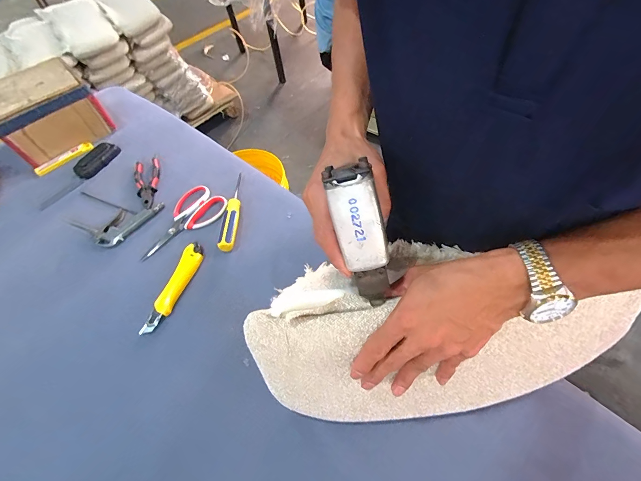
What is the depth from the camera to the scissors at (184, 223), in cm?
62.4
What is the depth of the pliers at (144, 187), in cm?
69.3
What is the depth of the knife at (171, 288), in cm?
54.2
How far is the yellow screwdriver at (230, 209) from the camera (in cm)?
62.3
